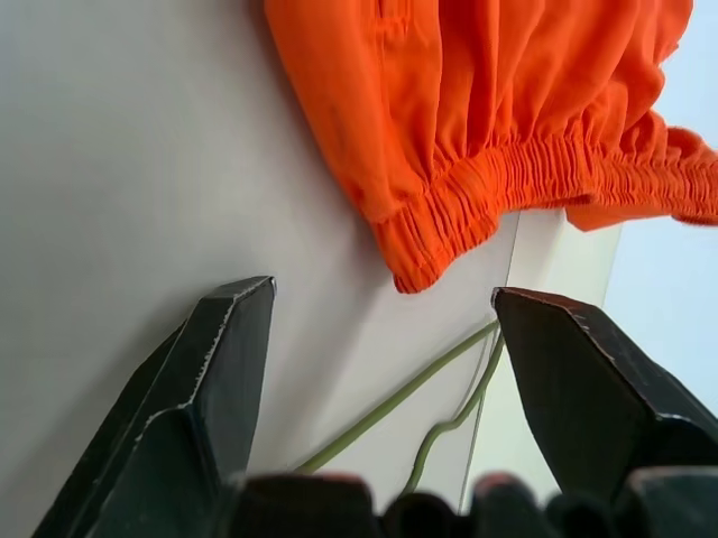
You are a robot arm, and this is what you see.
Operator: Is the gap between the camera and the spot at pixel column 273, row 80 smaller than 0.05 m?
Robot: no
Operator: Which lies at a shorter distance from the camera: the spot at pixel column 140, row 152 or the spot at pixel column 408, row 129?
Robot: the spot at pixel column 140, row 152
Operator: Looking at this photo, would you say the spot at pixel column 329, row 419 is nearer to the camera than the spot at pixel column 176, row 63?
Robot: no
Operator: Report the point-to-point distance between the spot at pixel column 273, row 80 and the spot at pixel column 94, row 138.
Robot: 0.041 m
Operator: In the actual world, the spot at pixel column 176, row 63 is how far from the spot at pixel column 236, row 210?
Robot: 0.031 m
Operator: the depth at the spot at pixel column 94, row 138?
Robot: 0.077 m
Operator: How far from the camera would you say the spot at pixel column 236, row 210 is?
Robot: 0.099 m
